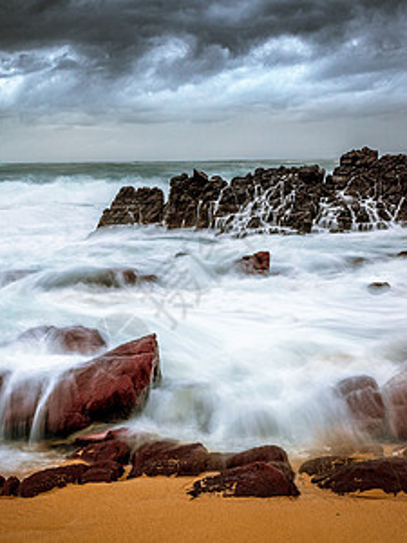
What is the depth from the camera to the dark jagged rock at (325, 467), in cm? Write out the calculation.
Edges: (299, 472), (358, 459)
Physical span parallel to the image plane ≈ 33.4 cm
Span in the image = sqrt((358 - 299)^2 + (472 - 459)^2) = 60 px
Focal length ≈ 500 px
Depth = focal length * physical span / span in the image = 500 * 33.4 / 60 = 278.3 cm
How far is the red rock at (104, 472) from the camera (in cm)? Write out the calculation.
Edges: (82, 473), (124, 471)
Physical span parallel to the image plane ≈ 24.0 cm
Span in the image = sqrt((124 - 82)^2 + (473 - 471)^2) = 42 px
Depth = focal length * physical span / span in the image = 500 * 24.0 / 42 = 285.7 cm
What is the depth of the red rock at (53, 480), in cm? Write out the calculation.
Edges: (17, 490), (88, 466)
Physical span parallel to the image plane ≈ 41.6 cm
Span in the image = sqrt((88 - 17)^2 + (490 - 466)^2) = 75 px
Depth = focal length * physical span / span in the image = 500 * 41.6 / 75 = 277.3 cm
